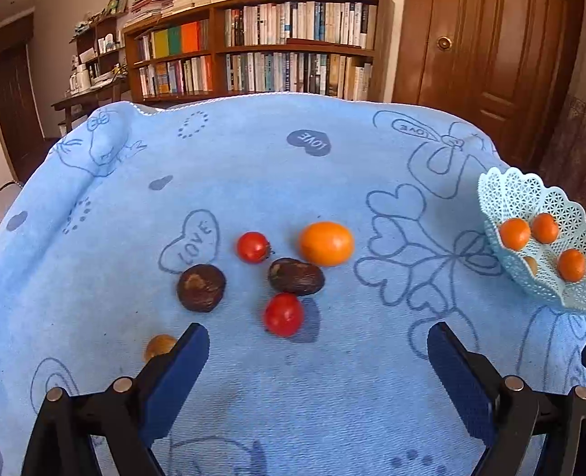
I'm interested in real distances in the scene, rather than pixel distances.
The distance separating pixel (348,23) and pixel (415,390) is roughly 123.7 centimetres.
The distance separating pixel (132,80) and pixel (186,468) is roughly 210.0 centimetres.
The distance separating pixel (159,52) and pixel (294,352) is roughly 191.8 centimetres.
